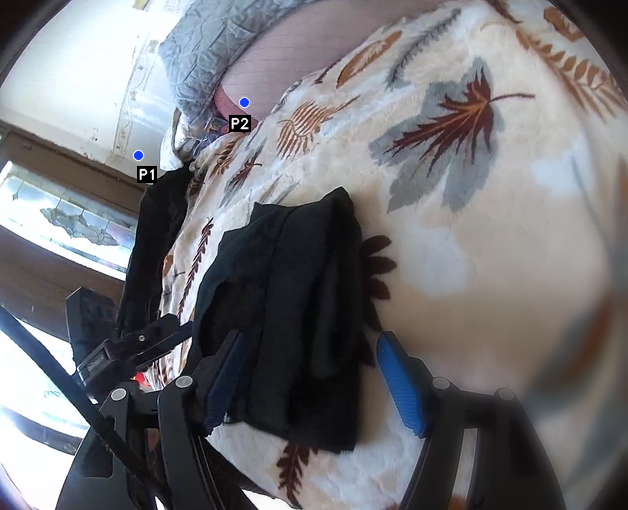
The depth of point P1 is 1023 mm.
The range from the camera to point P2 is 522 mm.
